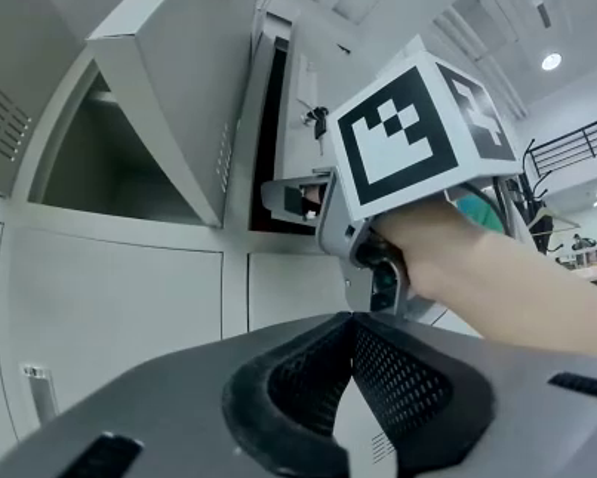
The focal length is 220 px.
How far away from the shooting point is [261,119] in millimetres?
338

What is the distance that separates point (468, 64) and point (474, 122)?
4.830m

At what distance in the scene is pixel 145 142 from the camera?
103mm

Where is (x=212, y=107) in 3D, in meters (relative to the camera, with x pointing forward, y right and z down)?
(0.162, -0.074, -0.103)

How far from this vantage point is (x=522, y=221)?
737 millimetres

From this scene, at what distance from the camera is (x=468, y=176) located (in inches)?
2.45

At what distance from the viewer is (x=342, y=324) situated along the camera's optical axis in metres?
0.103

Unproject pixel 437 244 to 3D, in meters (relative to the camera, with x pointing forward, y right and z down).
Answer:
(0.104, 0.073, 0.005)

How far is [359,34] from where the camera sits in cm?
105.2

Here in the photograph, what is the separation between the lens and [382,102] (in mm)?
84

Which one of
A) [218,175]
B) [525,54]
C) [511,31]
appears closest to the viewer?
[218,175]

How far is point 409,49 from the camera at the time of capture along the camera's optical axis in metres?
1.607

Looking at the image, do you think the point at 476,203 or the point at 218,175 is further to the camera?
the point at 476,203

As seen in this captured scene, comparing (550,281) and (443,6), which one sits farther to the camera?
(443,6)

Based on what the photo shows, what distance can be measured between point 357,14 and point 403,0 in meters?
0.355

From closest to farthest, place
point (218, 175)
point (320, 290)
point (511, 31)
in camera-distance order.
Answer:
point (218, 175) < point (320, 290) < point (511, 31)

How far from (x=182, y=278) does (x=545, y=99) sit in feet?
23.939

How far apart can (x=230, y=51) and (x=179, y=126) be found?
0.431ft

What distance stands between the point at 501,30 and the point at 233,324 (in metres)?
5.122

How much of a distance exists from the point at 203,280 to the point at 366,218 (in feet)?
0.753

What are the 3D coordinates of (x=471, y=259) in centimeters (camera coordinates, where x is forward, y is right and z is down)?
(9.3, 8.7, 1.4)

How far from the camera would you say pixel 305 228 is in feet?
1.104

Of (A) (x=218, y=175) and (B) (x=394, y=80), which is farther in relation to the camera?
(A) (x=218, y=175)
